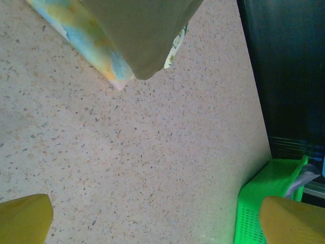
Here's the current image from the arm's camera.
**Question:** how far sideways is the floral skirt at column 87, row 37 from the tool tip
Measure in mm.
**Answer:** My estimate is 50 mm to the left.

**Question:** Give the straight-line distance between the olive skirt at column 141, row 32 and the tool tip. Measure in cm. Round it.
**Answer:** approx 10 cm

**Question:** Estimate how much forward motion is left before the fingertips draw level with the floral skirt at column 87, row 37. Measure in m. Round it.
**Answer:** 0.10 m in the pointing direction.

